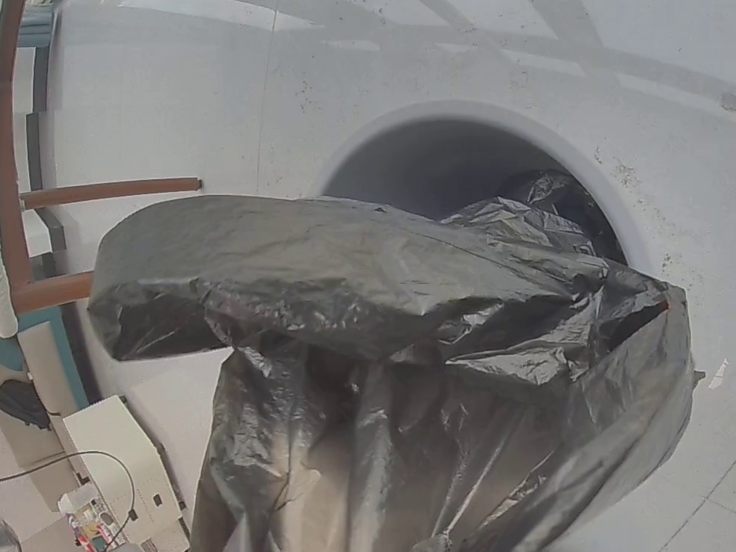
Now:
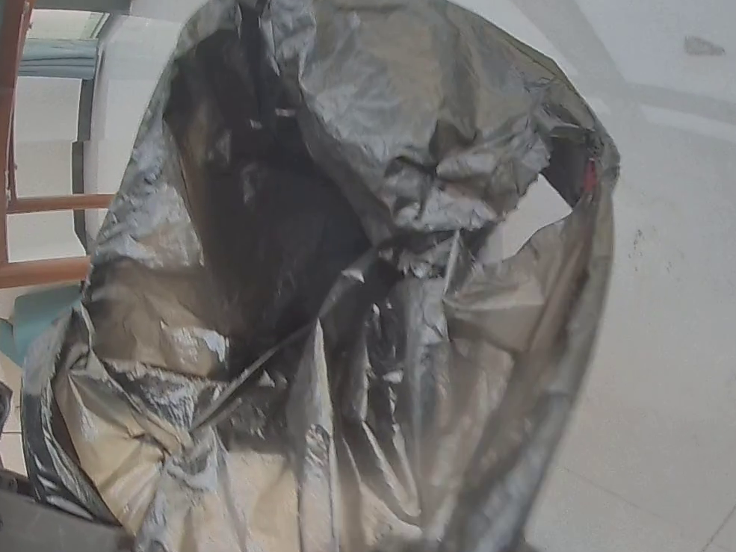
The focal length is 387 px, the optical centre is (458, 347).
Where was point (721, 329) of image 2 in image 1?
[725, 338]
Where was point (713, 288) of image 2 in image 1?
[722, 307]
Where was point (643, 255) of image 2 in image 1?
[669, 277]
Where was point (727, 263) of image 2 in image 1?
[735, 288]
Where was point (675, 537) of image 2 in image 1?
[678, 495]
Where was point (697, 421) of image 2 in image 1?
[701, 407]
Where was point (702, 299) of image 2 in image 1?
[712, 315]
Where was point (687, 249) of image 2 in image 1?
[704, 275]
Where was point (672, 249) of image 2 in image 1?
[692, 275]
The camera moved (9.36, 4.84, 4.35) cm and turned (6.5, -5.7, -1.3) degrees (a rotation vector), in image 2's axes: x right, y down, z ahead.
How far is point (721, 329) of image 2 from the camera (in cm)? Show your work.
Match in image 1: (725, 338)
Lens distortion: too large to triangulate
Depth by eye ≈ 26.5 cm
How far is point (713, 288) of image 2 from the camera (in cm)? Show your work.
Match in image 1: (722, 307)
Lens distortion: too large to triangulate
Depth by eye ≈ 26.2 cm
